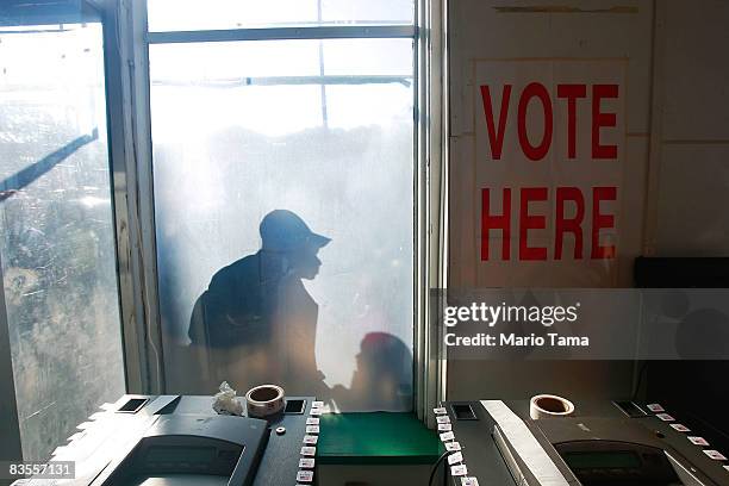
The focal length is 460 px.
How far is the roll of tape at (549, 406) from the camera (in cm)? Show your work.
Endpoints: (529, 411), (574, 405)
Actual size ≈ 11.1 cm
Size in the image = √((574 - 529)² + (411 - 405)²) = 45 px
Depth = focal length · actual size / size in the image = 460 · 11.1 / 45 = 113.5 cm
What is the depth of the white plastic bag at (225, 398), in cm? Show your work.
Endpoints: (226, 381), (226, 415)
Actual size ≈ 8.2 cm
Size in the image = 415 - 381 = 34 px
Depth = focal length · actual size / size in the image = 460 · 8.2 / 34 = 110.9 cm
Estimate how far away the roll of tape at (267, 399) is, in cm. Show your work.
Endpoints: (245, 400), (285, 400)
Actual size ≈ 9.8 cm
Size in the image = 285 - 245 = 40 px
Depth = focal length · actual size / size in the image = 460 · 9.8 / 40 = 112.7 cm
